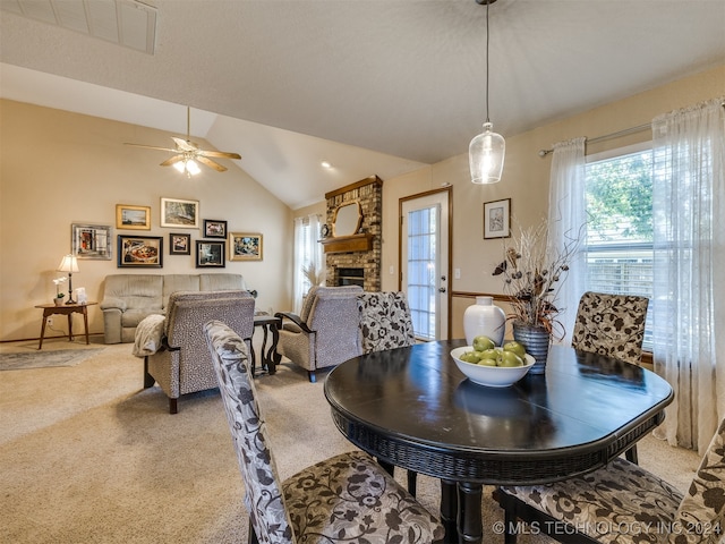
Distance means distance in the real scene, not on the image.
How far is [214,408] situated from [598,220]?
3473 millimetres

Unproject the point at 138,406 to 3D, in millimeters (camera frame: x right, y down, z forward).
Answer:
(-1878, 1127, 2811)

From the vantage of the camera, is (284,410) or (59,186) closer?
(284,410)

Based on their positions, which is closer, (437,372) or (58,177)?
(437,372)

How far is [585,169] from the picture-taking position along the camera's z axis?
275 cm

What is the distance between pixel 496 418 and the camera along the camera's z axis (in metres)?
0.98

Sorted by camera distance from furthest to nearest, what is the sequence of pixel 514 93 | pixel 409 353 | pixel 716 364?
pixel 514 93 > pixel 716 364 > pixel 409 353

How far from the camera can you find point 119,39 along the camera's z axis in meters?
1.91

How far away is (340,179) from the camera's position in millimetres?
5801

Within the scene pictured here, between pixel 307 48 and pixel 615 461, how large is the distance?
2.48 metres

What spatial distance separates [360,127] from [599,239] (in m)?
2.24

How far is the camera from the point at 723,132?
80.7 inches

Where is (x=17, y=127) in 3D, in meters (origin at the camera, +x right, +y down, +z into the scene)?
(-5.26, -2.20, 5.10)

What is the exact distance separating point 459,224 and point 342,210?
258 centimetres

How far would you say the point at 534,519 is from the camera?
114 centimetres

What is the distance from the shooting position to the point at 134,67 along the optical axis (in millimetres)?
2189

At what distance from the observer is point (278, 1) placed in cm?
164

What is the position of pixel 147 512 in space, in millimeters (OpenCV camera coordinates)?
(-1021, 1145, 1592)

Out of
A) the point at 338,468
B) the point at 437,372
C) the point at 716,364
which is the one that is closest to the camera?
the point at 338,468

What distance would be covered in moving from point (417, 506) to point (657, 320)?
2287 mm

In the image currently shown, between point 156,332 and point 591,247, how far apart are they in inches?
141

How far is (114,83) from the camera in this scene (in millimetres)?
2385
